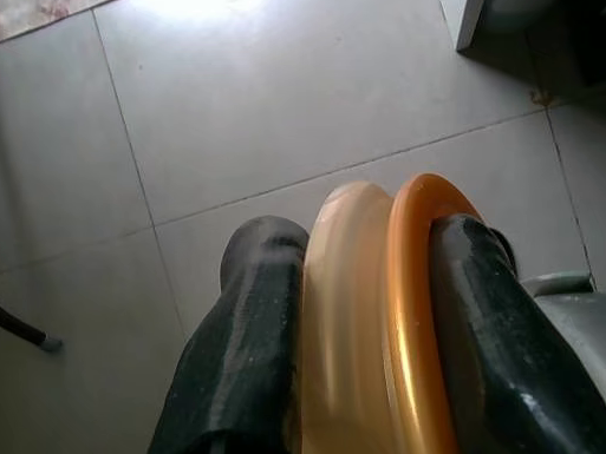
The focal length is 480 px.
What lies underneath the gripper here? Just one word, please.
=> Floor
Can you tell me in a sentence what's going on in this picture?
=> Two dark gripper fingers are holding something round with a shiny orange rim and a pale, cream-coloured side above grey tiles.
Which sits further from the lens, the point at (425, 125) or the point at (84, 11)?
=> The point at (84, 11)
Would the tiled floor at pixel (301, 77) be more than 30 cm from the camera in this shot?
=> Yep
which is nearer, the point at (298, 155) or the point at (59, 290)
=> The point at (298, 155)
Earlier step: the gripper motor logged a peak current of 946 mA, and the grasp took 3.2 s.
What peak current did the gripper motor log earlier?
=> The gripper motor logged a peak current of 946 mA.
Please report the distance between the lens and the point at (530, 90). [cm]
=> Around 60.5 cm
